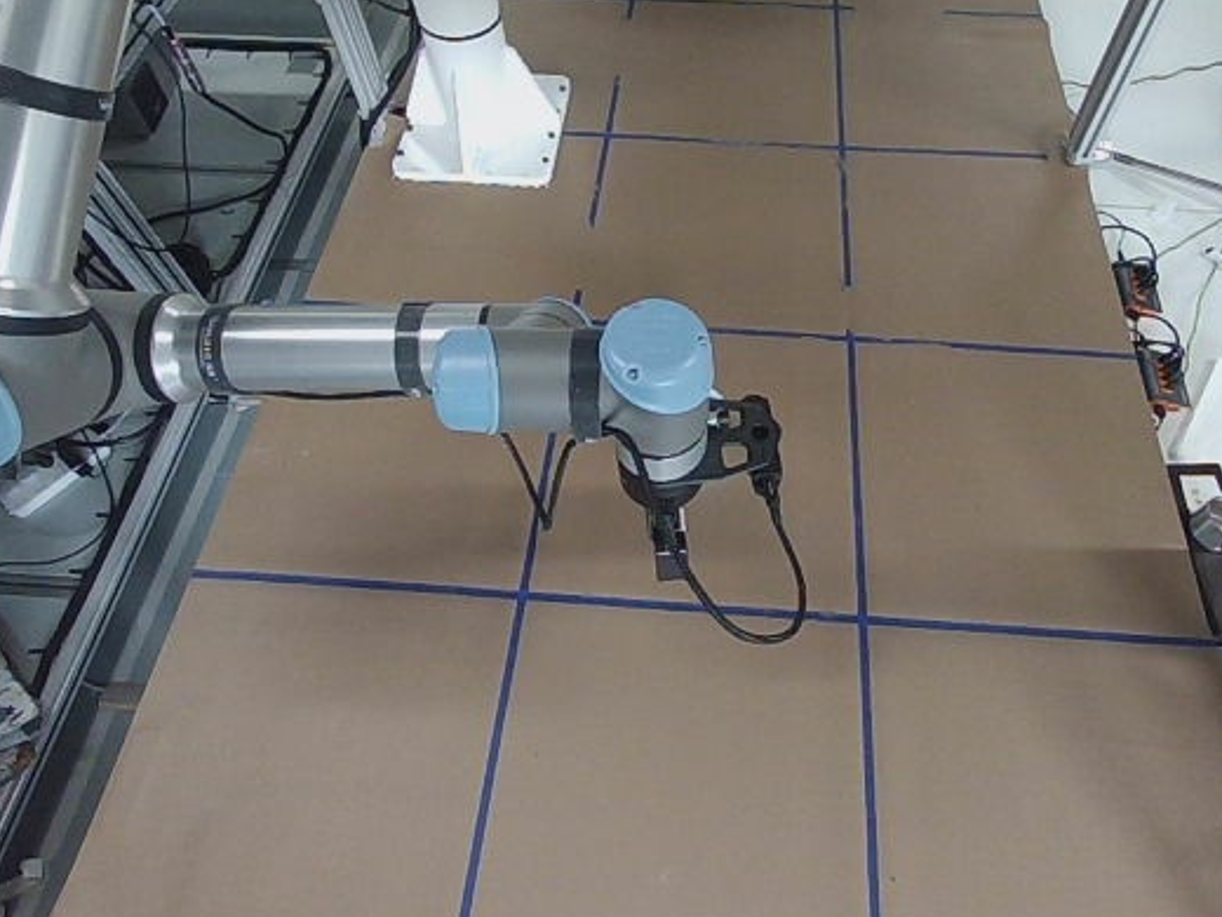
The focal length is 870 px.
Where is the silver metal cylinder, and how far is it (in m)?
(1211, 525), 1.080 m
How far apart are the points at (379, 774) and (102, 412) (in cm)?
47.3
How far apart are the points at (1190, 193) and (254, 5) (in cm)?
312.4
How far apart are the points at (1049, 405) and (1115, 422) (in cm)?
8.4
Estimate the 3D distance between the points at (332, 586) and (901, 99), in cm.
119.7
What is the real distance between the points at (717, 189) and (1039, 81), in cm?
65.5
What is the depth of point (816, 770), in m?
0.915
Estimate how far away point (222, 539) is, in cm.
105.9
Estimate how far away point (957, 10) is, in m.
1.699
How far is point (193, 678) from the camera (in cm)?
97.2
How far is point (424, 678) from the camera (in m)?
0.971
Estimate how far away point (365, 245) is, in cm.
134.0
